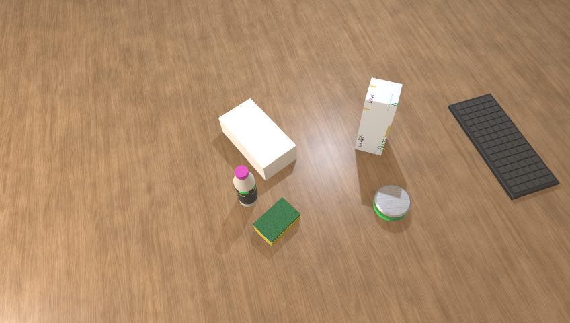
Going by depth from the camera, is the can located at <392, 202> the nearer one relative to pixel <265, 99>?
Yes.
What depth would a depth sensor at the camera report for the box located at <258, 138> (cm)?
98.1
Give me the range from the camera to pixel <236, 70>. (Unit: cm)
119.2
Estimate how far from the lens the bottle located at <245, 186> is. (Unit: cm)
87.2
